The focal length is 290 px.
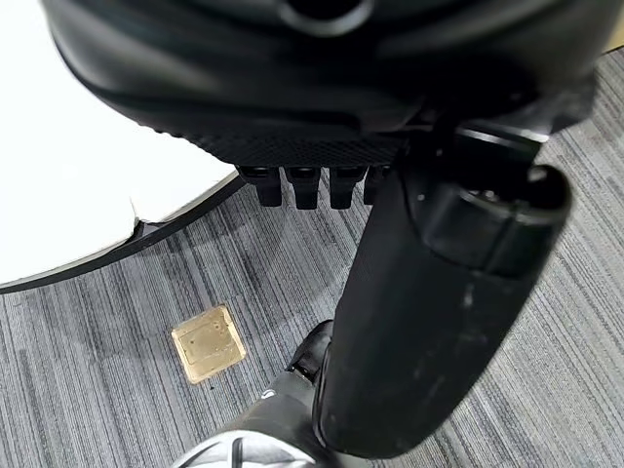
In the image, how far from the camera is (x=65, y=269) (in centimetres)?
24.5

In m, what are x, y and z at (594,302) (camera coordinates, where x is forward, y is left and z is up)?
(0.590, -0.537, -0.116)

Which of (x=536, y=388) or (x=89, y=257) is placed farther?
(x=536, y=388)

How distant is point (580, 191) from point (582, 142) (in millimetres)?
130

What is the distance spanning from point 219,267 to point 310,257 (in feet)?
0.613

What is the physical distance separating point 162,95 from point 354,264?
54 mm

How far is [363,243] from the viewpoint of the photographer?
75 mm

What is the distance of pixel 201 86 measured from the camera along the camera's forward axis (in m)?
0.049

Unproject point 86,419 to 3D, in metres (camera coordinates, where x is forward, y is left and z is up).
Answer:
(0.534, 0.436, -0.319)

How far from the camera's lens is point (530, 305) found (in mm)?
590

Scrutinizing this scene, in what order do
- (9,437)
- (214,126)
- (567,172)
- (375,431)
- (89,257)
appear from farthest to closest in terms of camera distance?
(567,172), (9,437), (89,257), (375,431), (214,126)

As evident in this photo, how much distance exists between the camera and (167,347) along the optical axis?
0.568 m

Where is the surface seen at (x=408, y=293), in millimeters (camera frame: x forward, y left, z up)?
(62, -17, -10)

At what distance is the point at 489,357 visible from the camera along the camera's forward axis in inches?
2.67

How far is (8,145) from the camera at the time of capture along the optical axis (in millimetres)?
272

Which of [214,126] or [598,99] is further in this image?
[598,99]

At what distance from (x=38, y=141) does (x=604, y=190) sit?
3.175 feet

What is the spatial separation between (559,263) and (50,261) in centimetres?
79.8

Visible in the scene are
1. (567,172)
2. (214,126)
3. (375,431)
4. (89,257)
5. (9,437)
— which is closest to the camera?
(214,126)

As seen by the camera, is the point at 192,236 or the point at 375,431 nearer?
the point at 375,431

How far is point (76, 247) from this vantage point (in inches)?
9.58

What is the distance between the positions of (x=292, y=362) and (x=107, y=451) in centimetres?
36.2

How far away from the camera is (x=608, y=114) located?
71.1 cm
